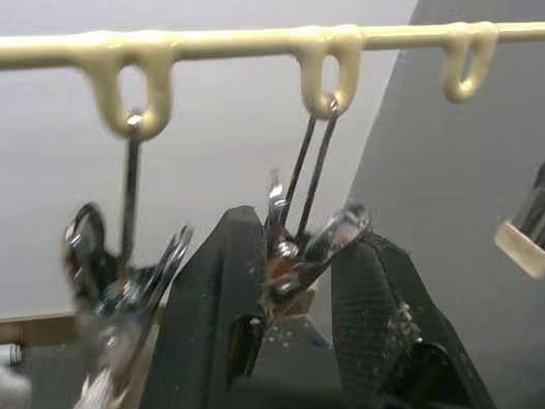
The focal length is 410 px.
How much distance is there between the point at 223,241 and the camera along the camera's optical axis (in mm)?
81

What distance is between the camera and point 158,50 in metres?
0.086

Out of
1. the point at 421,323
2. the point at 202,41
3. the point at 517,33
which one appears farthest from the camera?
the point at 517,33

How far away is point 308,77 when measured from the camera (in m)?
0.100

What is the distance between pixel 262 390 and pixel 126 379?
58 millimetres

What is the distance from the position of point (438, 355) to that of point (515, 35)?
0.120 metres

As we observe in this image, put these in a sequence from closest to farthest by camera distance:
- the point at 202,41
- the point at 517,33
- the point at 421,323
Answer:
the point at 421,323 < the point at 202,41 < the point at 517,33

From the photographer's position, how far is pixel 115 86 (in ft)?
0.283

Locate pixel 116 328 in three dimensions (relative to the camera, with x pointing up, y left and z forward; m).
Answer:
(-0.028, 0.036, 0.092)

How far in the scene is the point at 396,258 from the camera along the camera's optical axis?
0.080 metres

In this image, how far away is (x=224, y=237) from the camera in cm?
8.2

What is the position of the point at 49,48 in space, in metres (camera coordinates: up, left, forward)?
(0.028, 0.040, 0.072)

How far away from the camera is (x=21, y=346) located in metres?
0.883

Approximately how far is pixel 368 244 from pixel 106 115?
0.063 meters

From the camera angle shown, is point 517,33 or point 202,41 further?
point 517,33

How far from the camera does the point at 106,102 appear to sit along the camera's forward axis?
8.7 cm

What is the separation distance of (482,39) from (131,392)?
13.7 cm

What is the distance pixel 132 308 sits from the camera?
0.093 m

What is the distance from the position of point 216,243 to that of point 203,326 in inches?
0.85

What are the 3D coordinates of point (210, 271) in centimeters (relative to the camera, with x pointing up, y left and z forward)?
(-1.2, 1.1, 7.4)

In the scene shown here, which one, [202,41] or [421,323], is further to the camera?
[202,41]
